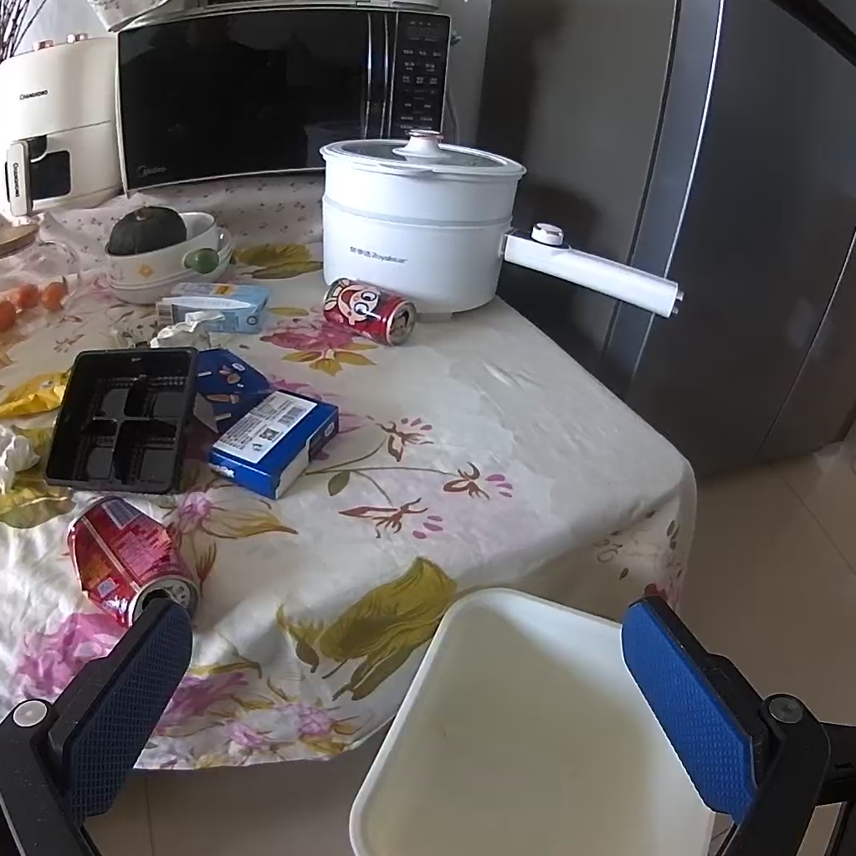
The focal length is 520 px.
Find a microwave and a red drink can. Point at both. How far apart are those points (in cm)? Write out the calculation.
Microwave: at (246, 87), depth ≈ 51.9 cm
Red drink can: at (381, 313), depth ≈ 48.3 cm
Gap in the image plane ≈ 38.7 cm
Depth gap = 51.9 - 48.3 = 3.6 cm
Distance = √(gap in the image plane² + depth gap²) = √(38.7² + 3.6²) = 38.9 cm
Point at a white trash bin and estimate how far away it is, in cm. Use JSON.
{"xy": [525, 793], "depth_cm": 38.3}
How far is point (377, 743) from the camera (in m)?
0.493
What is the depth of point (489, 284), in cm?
56.6
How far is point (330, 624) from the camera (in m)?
0.292
